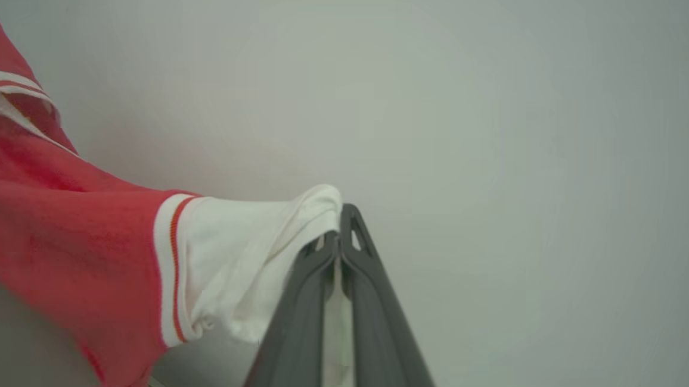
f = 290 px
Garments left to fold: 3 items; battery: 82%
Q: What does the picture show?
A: A dark two-fingered gripper pinches the white edge of a red and white cloth item in front of a plain pale background.
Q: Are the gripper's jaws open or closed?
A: Closed on the cloth
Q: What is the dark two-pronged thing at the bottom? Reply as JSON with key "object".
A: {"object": "gripper"}
Q: What's the distance from my viewpoint to the spot at pixel (595, 265), in cm?
A: 29.2 cm
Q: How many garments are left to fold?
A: There are 3 items left to fold.
